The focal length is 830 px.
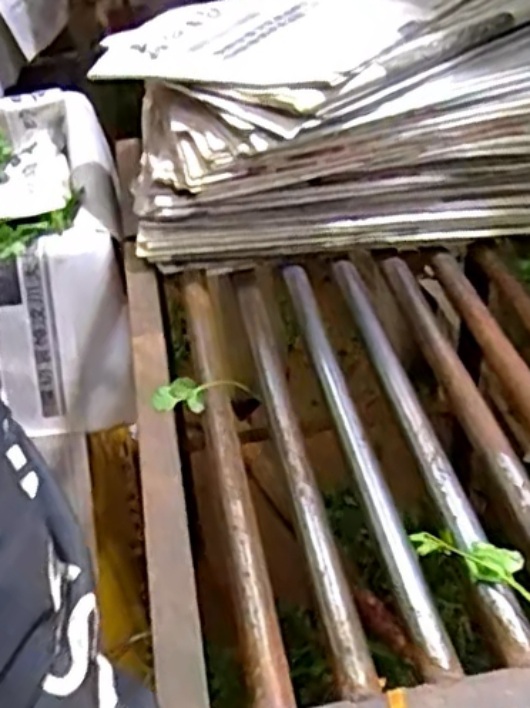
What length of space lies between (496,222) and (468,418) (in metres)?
0.240

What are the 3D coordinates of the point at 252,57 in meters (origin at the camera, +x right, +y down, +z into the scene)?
(-0.015, -0.368, 1.038)

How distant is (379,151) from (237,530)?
0.394 metres

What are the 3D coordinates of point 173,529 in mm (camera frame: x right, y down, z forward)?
(-60, 116, 546)

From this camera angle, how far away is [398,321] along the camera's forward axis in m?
0.760

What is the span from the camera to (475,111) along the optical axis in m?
0.749

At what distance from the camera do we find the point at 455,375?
67.0 cm

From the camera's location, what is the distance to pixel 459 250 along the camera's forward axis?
31.51 inches

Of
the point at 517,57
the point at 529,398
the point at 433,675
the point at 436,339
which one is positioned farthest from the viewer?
the point at 517,57

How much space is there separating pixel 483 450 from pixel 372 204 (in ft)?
0.970

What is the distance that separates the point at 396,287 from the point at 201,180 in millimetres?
203

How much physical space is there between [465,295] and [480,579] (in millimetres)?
311

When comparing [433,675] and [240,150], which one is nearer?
[433,675]

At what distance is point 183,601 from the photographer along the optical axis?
50.1 cm

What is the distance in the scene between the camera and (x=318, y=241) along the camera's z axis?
812mm

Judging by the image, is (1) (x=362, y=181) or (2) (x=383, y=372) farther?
(1) (x=362, y=181)

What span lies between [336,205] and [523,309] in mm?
206

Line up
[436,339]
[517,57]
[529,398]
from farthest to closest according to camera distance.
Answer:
1. [517,57]
2. [436,339]
3. [529,398]

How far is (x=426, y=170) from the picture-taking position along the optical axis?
775mm

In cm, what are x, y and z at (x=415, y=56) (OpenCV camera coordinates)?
(13.8, -27.3, 76.3)

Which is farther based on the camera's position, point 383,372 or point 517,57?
point 517,57

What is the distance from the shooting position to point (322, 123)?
0.707 m

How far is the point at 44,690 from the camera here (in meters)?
0.289
